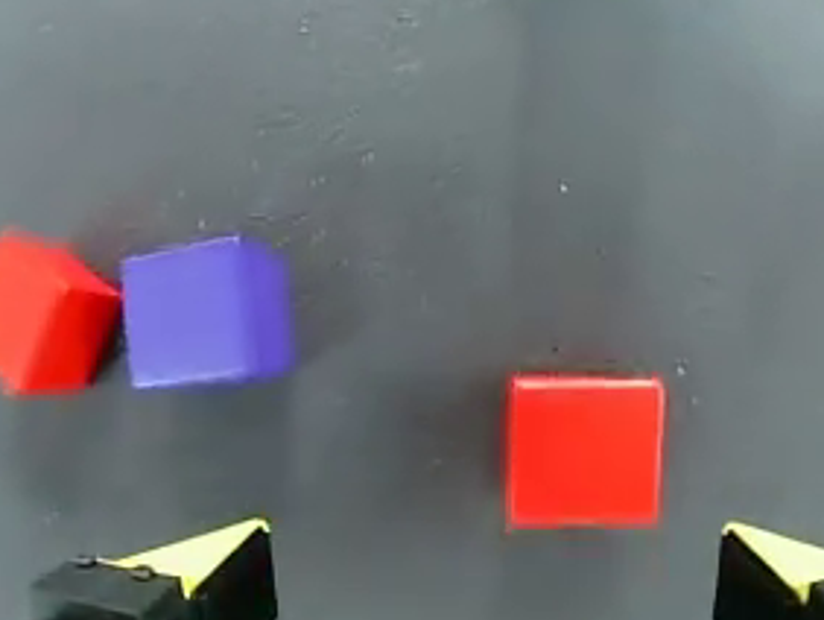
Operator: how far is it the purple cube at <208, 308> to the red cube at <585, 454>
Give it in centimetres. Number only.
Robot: 8.2
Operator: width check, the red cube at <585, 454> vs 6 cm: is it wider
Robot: no
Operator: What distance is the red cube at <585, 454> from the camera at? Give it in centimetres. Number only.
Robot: 11.8
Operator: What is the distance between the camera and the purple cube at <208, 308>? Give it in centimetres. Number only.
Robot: 11.8
